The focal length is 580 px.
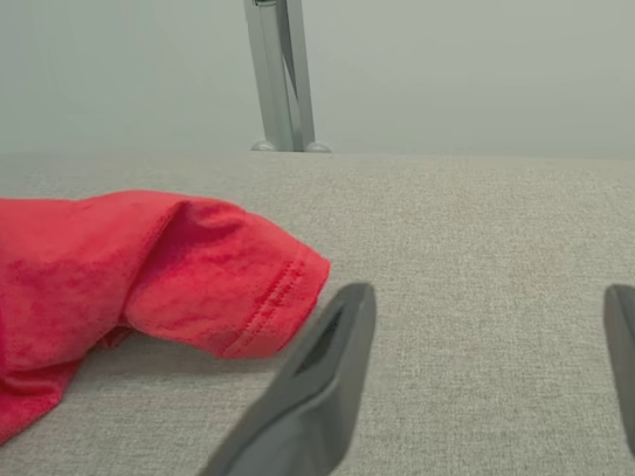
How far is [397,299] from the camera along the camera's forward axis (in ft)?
0.95

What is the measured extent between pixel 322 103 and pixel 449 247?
514 mm

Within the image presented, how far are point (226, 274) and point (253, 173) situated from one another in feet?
0.71

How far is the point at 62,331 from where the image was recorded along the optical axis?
0.25m

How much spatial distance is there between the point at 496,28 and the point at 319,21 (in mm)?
221

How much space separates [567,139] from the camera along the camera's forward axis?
2.427 feet

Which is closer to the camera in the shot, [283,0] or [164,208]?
[164,208]

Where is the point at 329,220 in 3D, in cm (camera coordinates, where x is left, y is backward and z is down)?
(-0.9, -37.2, -1.1)

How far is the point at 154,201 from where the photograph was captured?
0.834 ft

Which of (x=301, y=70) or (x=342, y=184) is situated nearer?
(x=342, y=184)

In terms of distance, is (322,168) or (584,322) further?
(322,168)

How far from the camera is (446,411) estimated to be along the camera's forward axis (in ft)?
0.75

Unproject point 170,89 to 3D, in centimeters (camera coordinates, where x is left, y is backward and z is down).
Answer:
(17.8, -80.4, -18.7)

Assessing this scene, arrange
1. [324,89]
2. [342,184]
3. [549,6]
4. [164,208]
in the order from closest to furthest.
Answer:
[164,208] < [342,184] < [549,6] < [324,89]

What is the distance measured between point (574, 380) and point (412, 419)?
0.07m

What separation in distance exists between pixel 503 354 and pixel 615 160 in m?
0.28

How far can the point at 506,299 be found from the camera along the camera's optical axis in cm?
28.0

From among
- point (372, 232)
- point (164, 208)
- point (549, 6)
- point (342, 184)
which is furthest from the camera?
point (549, 6)

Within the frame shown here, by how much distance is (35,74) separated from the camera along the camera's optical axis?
2.708 ft

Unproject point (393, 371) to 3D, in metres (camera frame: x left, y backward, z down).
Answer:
(-0.033, -0.251, 0.059)

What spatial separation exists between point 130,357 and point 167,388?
0.03 metres

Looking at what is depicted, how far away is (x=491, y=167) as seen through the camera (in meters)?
0.43

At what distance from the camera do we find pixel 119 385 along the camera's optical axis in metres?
0.27
